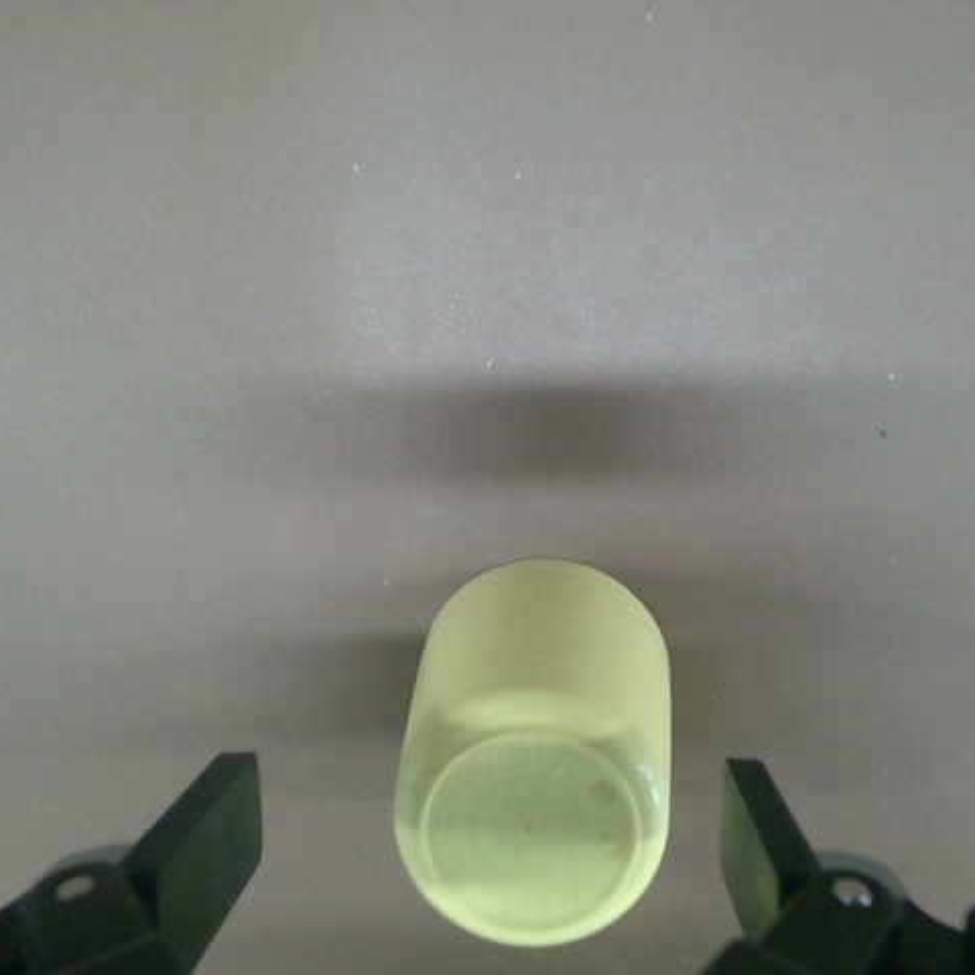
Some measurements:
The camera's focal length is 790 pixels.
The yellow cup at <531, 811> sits 0.4 in from the gripper's fingertips.
